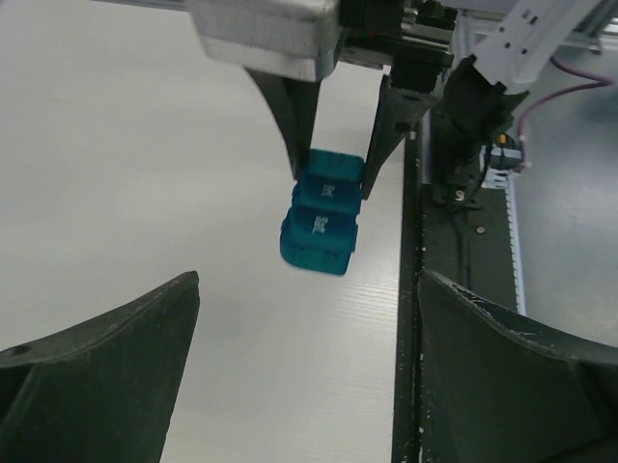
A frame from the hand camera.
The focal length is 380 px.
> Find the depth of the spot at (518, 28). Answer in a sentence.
The camera sees the spot at (518, 28) at a depth of 370 millimeters.
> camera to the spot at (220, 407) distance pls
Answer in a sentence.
The depth of the spot at (220, 407) is 409 millimeters.
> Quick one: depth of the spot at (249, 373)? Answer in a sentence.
The spot at (249, 373) sits 424 millimeters from the camera.
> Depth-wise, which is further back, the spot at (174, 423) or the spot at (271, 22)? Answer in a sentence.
Between the spot at (174, 423) and the spot at (271, 22), the more distant from the lens is the spot at (174, 423).
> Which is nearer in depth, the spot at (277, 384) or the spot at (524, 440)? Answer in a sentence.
Between the spot at (524, 440) and the spot at (277, 384), the nearer to the camera turns out to be the spot at (524, 440).
